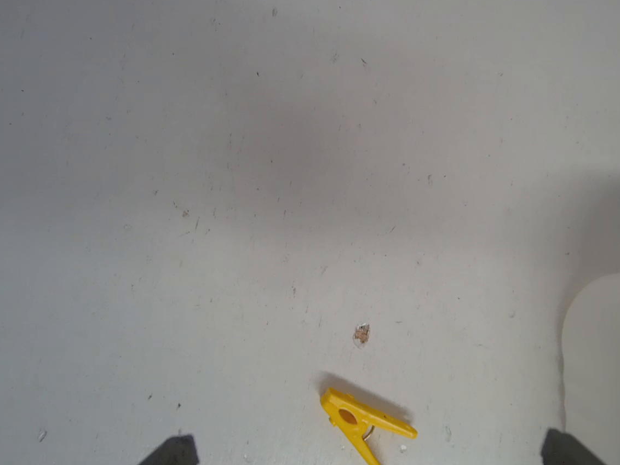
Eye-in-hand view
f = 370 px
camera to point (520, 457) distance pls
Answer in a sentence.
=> Point (520, 457) is at a depth of 221 mm.
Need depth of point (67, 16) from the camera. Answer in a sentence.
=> The distance from the camera to point (67, 16) is 205 mm.
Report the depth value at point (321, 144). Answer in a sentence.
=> The picture puts point (321, 144) at a depth of 218 mm.
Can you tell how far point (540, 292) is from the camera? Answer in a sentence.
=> From the lens, point (540, 292) is about 228 mm away.
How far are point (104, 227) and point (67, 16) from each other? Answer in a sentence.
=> The segment joining point (104, 227) and point (67, 16) has a length of 110 mm.
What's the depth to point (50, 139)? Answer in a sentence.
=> The picture puts point (50, 139) at a depth of 201 mm.
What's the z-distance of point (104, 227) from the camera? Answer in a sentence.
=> The camera sees point (104, 227) at a depth of 201 mm.
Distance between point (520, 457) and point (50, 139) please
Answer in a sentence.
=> Point (520, 457) and point (50, 139) are 318 mm apart.
